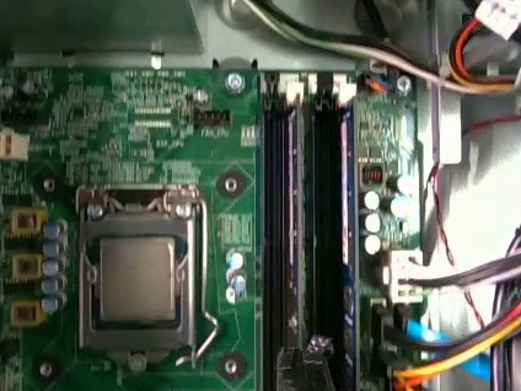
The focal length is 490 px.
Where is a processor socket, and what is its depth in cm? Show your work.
Location: (140, 276)
Opposite edges: (137, 236), (137, 322)
Size in pixels = 322 - 236 = 86 px
Real size ≈ 3.5 cm
Depth = focal length * real size / size in pixels = 490 * 3.5 / 86 = 19.9 cm
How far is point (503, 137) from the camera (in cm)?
22.9
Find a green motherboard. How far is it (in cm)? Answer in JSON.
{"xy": [30, 149], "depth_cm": 20.1}
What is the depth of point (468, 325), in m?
0.212
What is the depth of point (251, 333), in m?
0.202
